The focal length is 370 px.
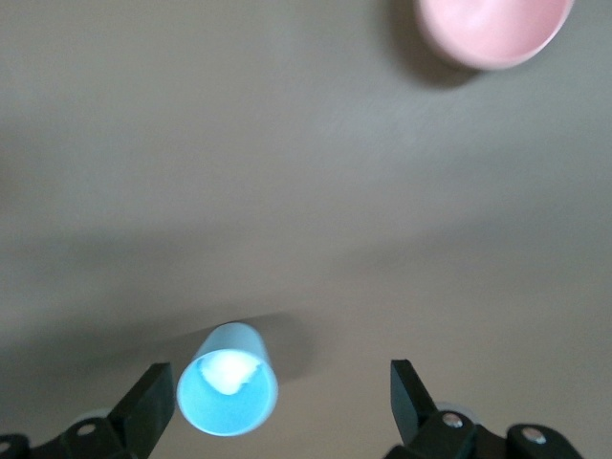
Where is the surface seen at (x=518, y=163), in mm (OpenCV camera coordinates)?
(219, -70, 382)

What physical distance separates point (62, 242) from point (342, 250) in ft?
0.872

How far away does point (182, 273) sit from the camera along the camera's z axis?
0.359m

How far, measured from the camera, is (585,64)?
1.227 feet

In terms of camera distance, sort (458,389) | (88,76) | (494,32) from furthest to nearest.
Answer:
1. (458,389)
2. (494,32)
3. (88,76)

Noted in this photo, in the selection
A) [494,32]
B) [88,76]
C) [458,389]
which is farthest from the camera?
[458,389]

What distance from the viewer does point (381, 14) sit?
1.119ft

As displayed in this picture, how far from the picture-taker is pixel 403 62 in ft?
1.150

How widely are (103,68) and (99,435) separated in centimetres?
32.4

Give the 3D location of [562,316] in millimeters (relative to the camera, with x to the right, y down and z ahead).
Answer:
(289, 98, 417)

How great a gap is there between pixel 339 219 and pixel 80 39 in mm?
281

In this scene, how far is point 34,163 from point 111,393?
23.3 centimetres

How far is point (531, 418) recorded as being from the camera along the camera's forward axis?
0.433 meters

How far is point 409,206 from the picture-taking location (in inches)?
14.77

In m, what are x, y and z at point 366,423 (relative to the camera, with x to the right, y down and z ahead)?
(0.065, 0.213, 0.408)

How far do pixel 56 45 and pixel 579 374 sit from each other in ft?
2.097

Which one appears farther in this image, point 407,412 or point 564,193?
point 564,193

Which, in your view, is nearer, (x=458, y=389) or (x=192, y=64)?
(x=192, y=64)

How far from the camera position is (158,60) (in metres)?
0.328

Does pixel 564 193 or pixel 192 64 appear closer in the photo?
pixel 192 64

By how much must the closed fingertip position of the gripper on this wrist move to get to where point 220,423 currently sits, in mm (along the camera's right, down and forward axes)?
(-61, 97, 136)

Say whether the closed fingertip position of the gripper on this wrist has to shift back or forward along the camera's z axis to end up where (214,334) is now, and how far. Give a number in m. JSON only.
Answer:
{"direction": "forward", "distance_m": 0.185}

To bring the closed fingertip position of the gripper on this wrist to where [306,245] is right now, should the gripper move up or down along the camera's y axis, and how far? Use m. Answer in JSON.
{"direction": "up", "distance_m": 0.046}

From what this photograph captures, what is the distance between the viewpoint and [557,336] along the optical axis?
420 mm

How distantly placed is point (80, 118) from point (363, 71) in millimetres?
261

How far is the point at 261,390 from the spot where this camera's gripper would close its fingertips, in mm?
172

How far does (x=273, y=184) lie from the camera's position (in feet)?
1.168
